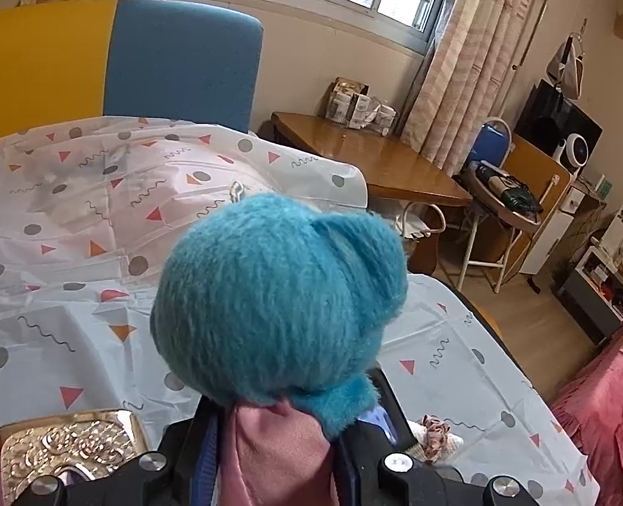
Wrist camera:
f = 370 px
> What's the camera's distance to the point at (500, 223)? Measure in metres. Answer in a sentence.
The point at (500, 223) lies at roughly 1.797 metres from the camera.
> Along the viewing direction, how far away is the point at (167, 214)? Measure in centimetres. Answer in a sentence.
The distance between the lens and the point at (167, 214) is 50.3 centimetres.
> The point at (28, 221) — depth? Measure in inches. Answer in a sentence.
The point at (28, 221) has a depth from the camera of 18.6 inches.
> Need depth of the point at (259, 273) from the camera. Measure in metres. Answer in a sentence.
The estimated depth of the point at (259, 273) from the camera is 0.083 metres.
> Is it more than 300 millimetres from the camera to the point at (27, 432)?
Nope
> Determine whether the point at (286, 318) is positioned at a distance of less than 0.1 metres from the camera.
Yep
